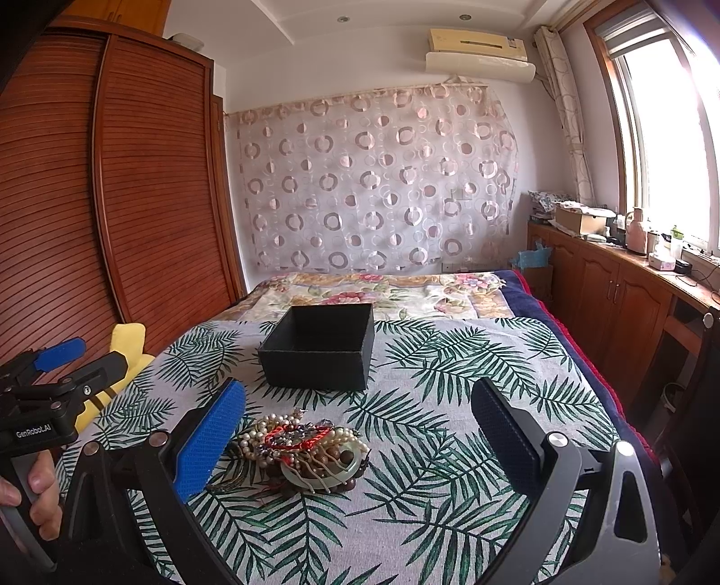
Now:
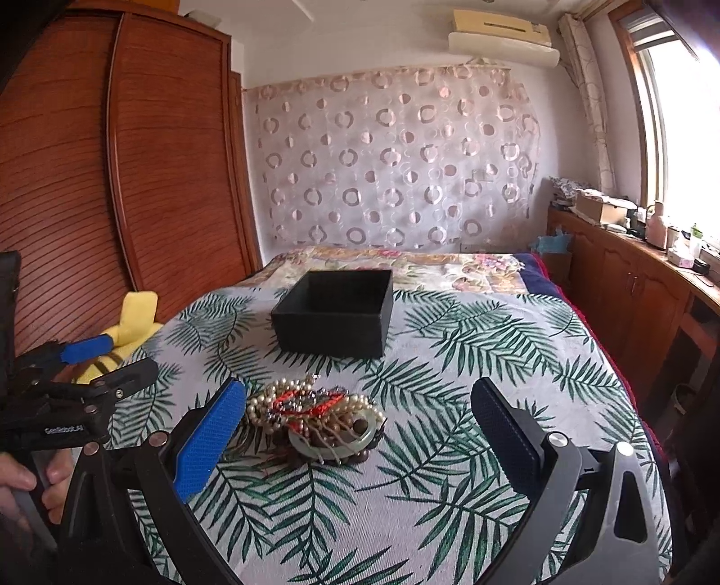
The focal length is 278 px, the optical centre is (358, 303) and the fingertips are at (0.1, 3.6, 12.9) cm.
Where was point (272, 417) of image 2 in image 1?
[264, 451]
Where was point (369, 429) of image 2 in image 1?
[355, 460]
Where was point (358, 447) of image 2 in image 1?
[345, 477]
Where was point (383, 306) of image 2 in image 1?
[364, 342]
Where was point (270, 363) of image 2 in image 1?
[259, 398]
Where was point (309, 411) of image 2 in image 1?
[298, 445]
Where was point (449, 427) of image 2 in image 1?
[430, 453]
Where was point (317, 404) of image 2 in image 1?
[305, 438]
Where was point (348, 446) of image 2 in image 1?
[335, 476]
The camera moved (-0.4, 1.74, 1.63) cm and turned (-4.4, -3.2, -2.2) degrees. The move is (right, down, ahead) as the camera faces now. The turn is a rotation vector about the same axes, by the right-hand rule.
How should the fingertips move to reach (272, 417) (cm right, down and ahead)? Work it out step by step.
Same point in image 1: (264, 451)
Lens distortion: too large to triangulate
Estimated depth ≈ 21.5 cm
Right of the camera ≈ -7.4 cm
Down from the camera ≈ 9.7 cm
From the fingertips = (right, down, depth) − fingertips = (-7.4, 9.7, 21.5) − (0.1, 3.6, 12.9) = (-7.5, 6.1, 8.6) cm
Between the fingers? no
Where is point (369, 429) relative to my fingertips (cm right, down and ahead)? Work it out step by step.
Same point in image 1: (355, 460)
Lens distortion: too large to triangulate
Estimated depth ≈ 19.6 cm
Right of the camera ≈ 0.8 cm
Down from the camera ≈ 9.6 cm
From the fingertips = (right, down, depth) − fingertips = (0.8, 9.6, 19.6) − (0.1, 3.6, 12.9) = (0.7, 6.0, 6.7) cm
Between the fingers? no
